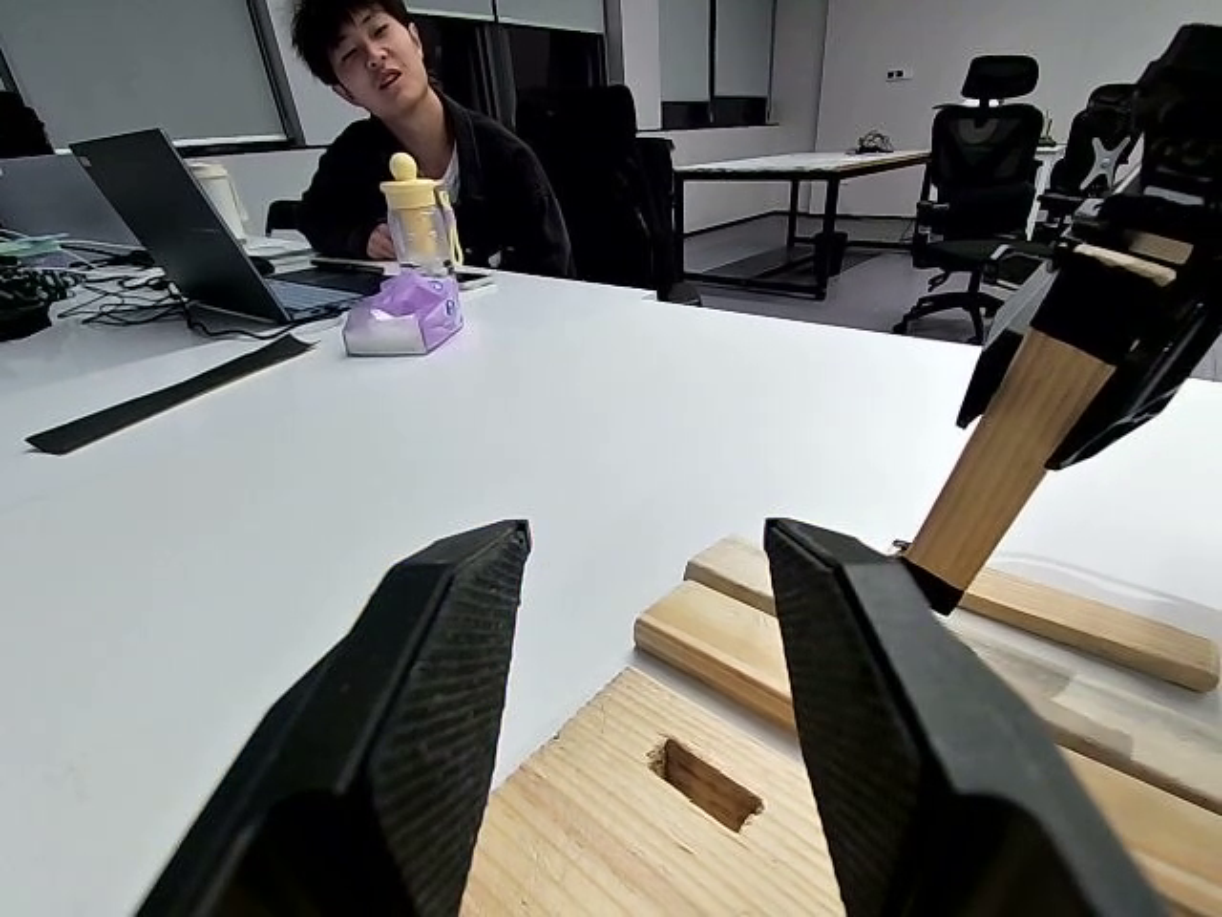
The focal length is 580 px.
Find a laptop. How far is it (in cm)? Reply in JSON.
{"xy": [138, 170], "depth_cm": 69.3}
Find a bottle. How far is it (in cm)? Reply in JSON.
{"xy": [422, 237], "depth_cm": 79.8}
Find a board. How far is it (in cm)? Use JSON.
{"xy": [652, 810], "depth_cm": 17.7}
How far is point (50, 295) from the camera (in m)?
0.905
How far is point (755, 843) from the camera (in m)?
0.167
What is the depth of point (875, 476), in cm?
38.1
